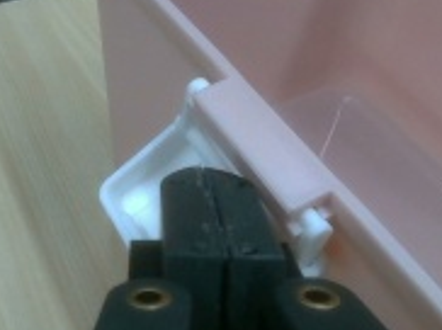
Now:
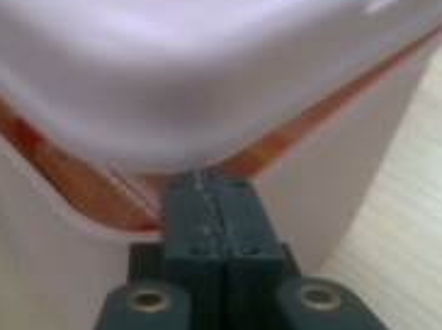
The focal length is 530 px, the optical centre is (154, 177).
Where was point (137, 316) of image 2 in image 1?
on the gripper
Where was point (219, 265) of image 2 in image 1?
on the gripper
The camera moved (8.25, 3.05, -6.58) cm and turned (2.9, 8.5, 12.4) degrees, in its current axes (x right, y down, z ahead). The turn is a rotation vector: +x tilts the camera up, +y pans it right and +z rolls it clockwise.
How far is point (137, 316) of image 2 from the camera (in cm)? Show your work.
In image 1: it moves with the camera, so can't triangulate
Estimated depth ≈ 6.5 cm
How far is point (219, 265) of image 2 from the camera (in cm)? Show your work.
In image 1: it moves with the camera, so can't triangulate
Estimated depth ≈ 7.4 cm
